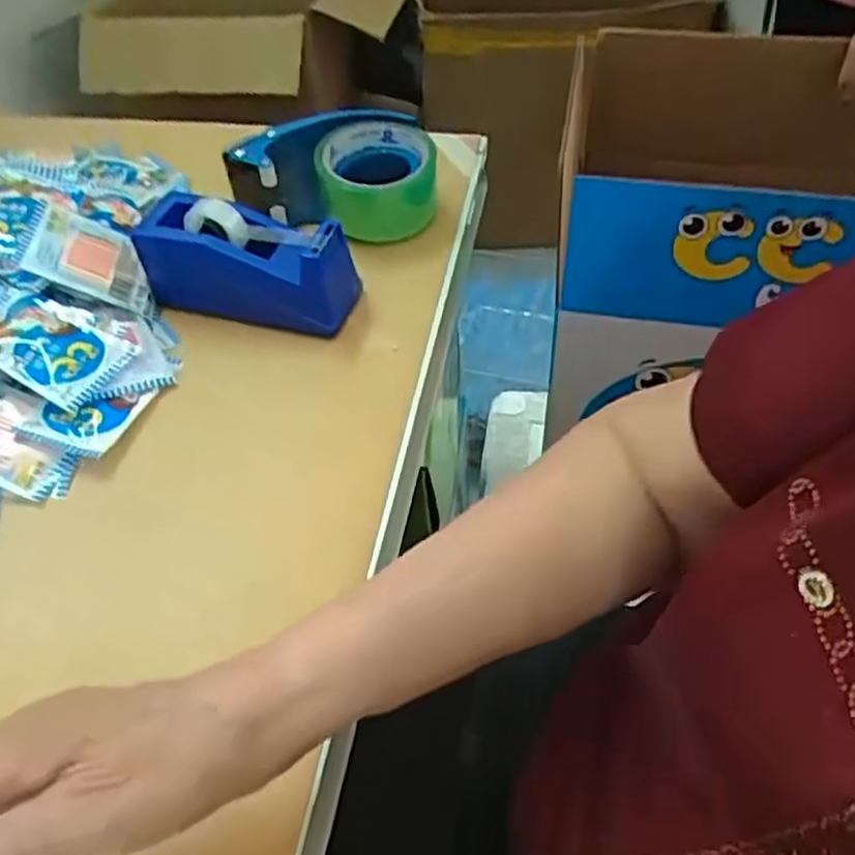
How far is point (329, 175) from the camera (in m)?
0.561
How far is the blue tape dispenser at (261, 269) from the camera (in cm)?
54.0
